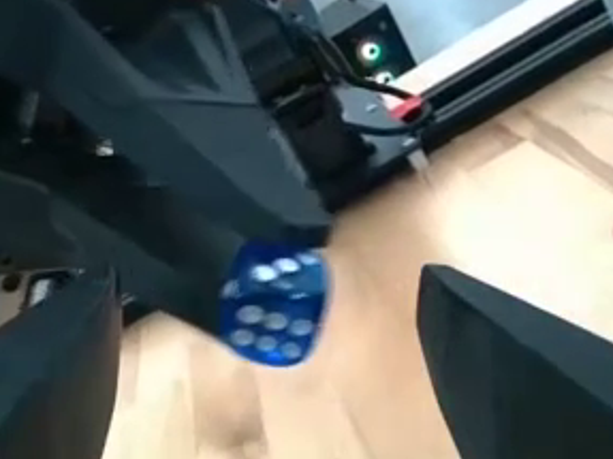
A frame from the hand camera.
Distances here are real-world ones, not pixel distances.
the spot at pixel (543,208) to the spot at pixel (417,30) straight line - 2836 mm
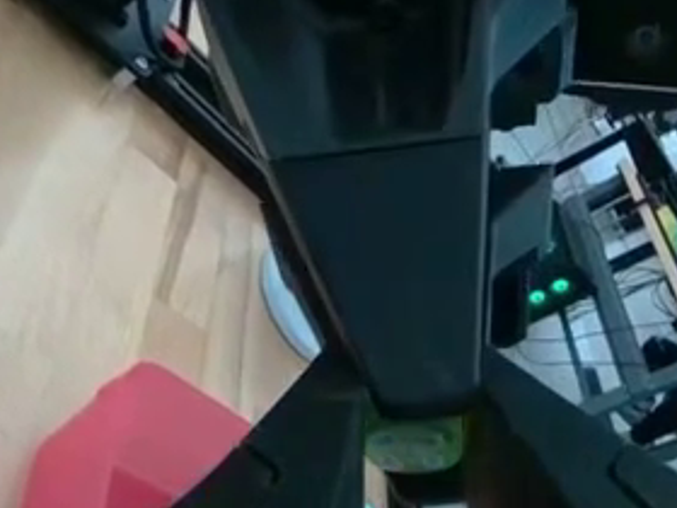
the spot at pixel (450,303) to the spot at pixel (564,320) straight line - 3803 mm
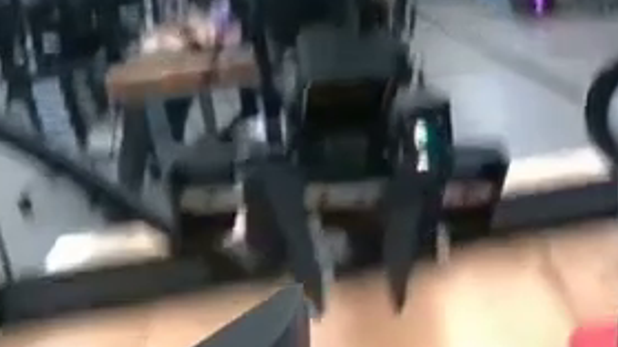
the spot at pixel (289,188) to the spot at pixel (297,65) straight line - 65 mm
